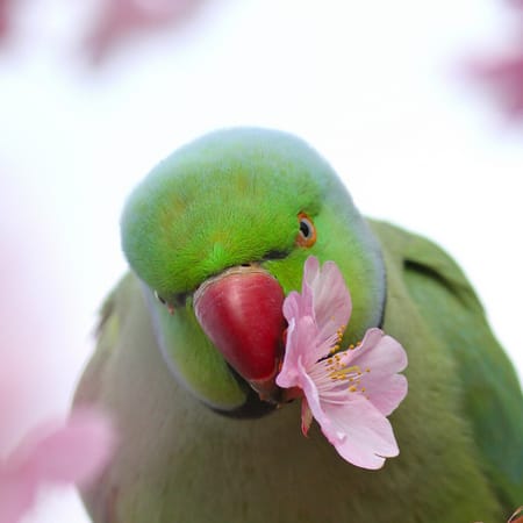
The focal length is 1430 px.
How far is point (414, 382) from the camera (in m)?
0.318
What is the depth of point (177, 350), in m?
0.283
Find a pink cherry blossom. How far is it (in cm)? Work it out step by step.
Pixel: (342, 373)
Edges: (305, 264), (379, 466)
Size in the image = sqrt((379 - 305)^2 + (466 - 264)^2) = 215 px
Actual size ≈ 3.4 cm
Depth = focal length * actual size / size in the image = 1430 * 3.4 / 215 = 22.6 cm
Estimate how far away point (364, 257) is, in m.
0.294
